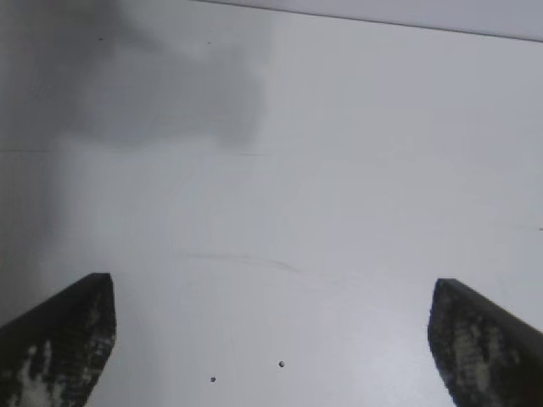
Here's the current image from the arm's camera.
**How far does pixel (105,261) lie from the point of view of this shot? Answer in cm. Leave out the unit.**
30.6

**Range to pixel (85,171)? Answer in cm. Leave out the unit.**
30.8

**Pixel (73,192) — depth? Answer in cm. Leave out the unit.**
30.7

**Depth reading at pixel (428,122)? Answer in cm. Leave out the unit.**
31.0

